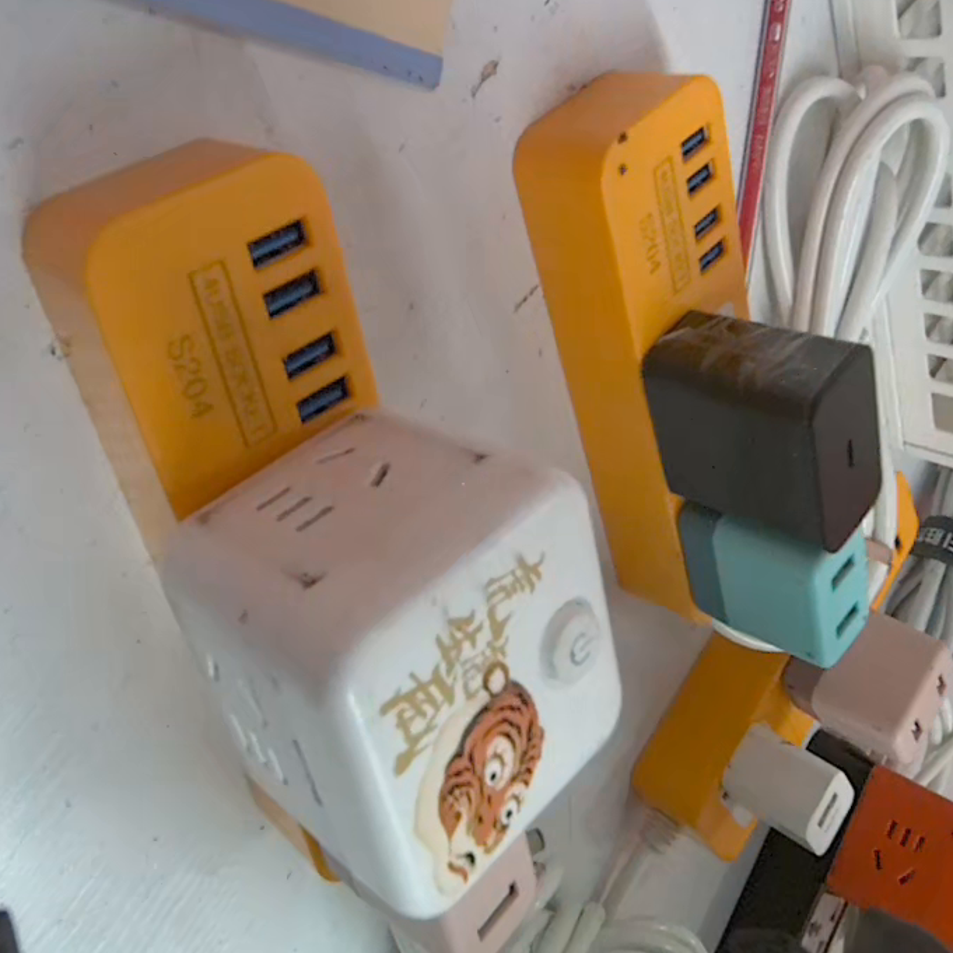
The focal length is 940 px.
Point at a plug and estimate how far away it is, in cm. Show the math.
Location: (761, 399)
Edges: (648, 405), (880, 455)
Span in the image = √((880 - 648)² + (455 - 405)²) = 237 px
True span ≈ 5.9 cm
Distance from the camera = focal length · true span / span in the image = 940 · 5.9 / 237 = 23.4 cm
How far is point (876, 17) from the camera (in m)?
0.316
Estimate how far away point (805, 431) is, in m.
0.225
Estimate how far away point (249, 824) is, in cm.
24.5
